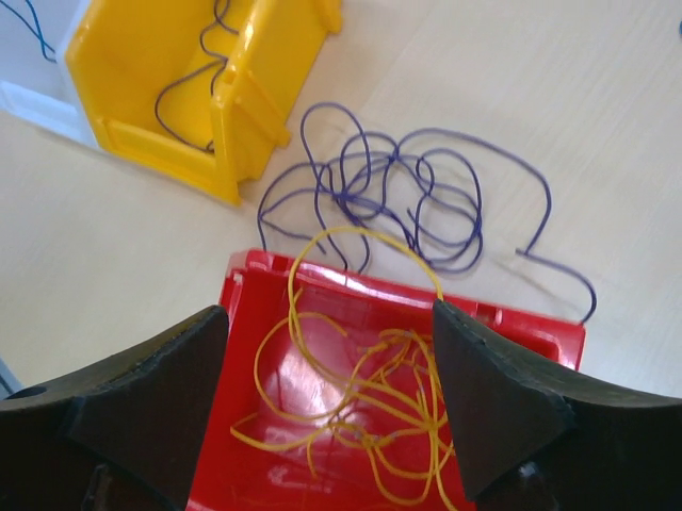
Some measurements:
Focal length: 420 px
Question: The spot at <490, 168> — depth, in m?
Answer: 0.247 m

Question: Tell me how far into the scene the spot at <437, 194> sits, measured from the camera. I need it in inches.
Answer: 10.0 in

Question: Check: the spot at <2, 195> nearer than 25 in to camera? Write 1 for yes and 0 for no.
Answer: 1

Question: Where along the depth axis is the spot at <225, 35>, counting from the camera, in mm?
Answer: 315 mm

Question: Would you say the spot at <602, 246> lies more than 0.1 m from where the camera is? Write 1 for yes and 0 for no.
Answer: 1

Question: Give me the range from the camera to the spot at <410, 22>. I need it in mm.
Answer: 279 mm

